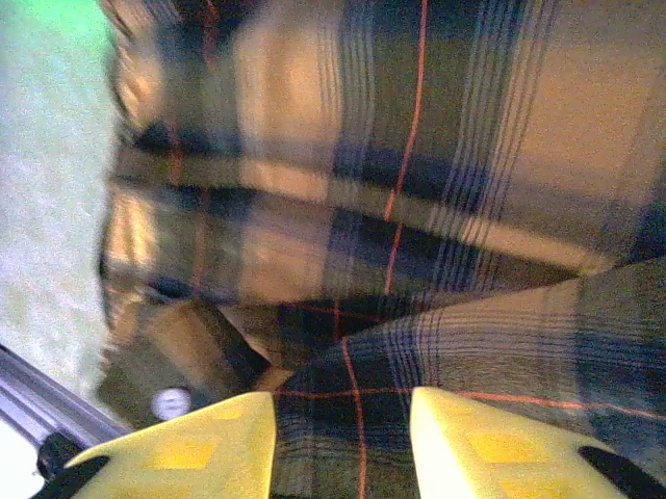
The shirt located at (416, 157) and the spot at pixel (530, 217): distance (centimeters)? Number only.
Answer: 5.6
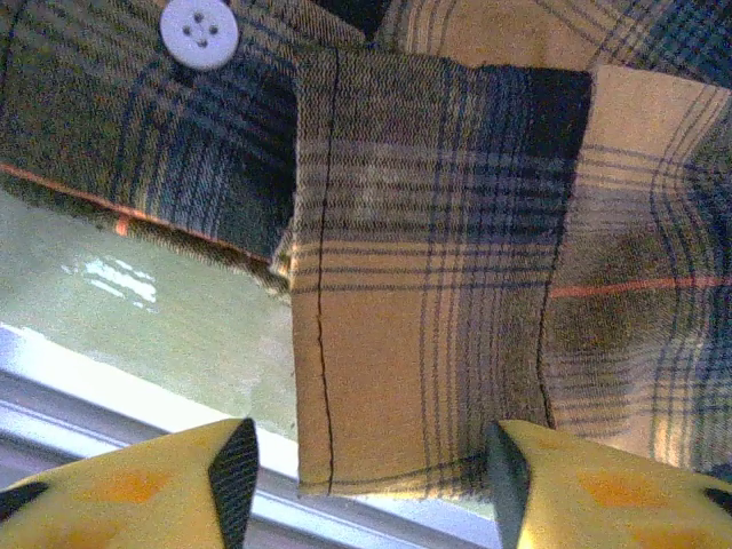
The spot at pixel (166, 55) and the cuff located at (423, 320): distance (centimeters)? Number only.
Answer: 6.6
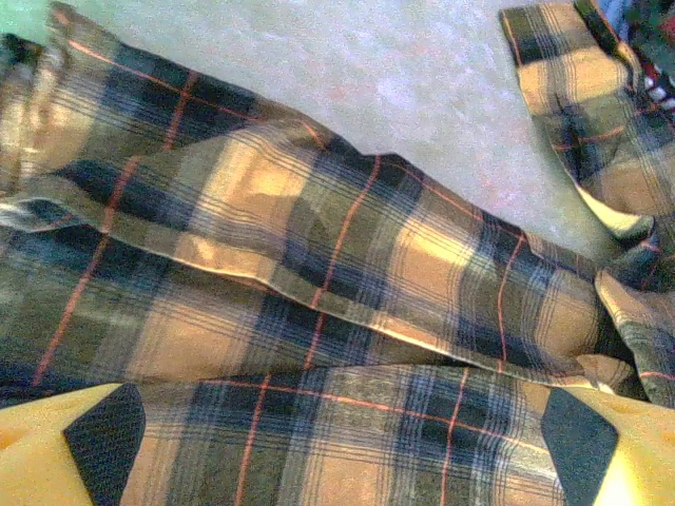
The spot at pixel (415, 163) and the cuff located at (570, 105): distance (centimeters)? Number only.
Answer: 17.7
